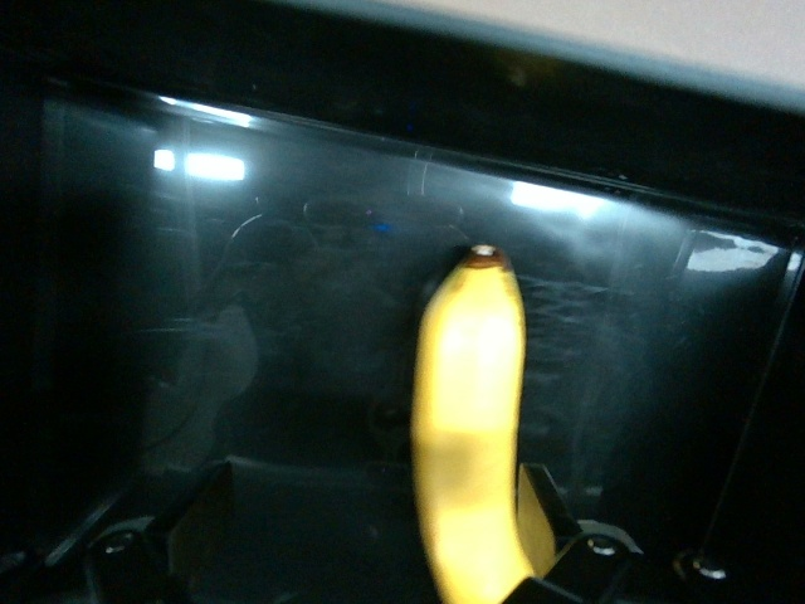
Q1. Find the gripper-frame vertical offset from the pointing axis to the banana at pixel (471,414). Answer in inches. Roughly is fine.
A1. up by 1 inch

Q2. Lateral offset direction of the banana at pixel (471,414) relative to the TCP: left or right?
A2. right

